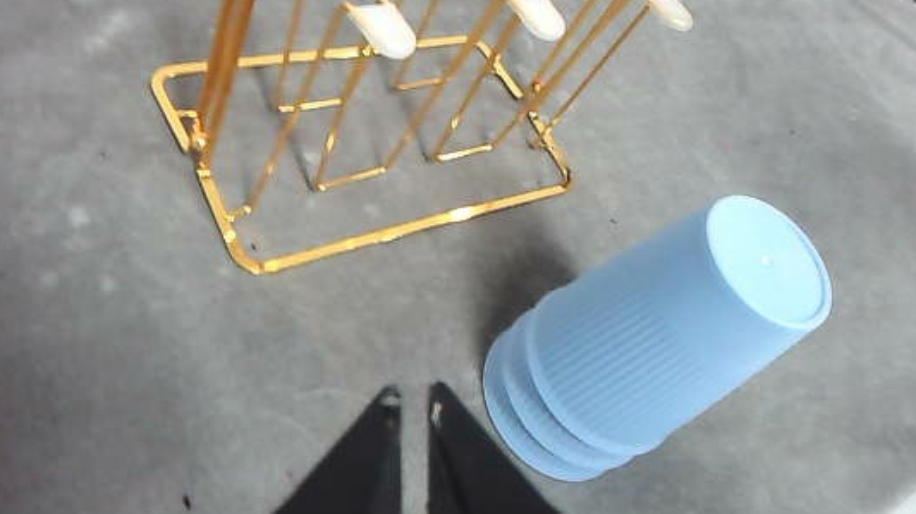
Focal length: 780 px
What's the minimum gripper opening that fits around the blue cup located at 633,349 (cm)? 7 cm wide.
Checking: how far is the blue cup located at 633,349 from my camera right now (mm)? I'd say 292 mm.
